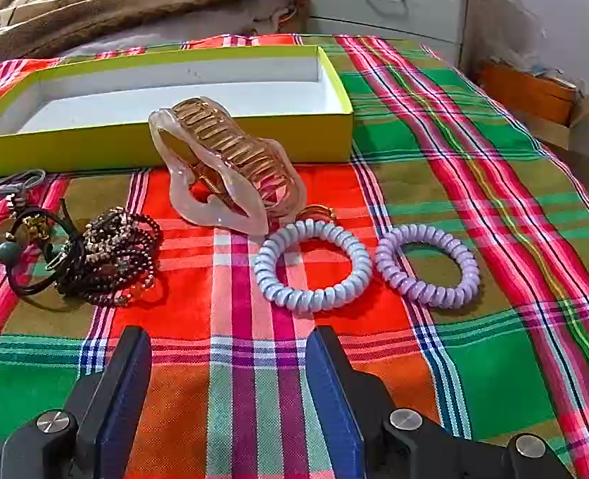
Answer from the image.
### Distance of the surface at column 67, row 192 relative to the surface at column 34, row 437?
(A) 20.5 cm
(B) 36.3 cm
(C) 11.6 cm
(A)

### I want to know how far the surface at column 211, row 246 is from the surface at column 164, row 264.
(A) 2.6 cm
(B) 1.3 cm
(A)

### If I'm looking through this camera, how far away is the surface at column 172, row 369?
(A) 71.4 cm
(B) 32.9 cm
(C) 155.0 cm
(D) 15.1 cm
(D)

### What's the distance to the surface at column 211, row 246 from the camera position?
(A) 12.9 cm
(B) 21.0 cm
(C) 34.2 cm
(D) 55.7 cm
(B)

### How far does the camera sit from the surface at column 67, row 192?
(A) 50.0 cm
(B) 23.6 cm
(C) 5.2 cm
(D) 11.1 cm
(B)

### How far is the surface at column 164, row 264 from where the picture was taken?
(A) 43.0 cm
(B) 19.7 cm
(B)

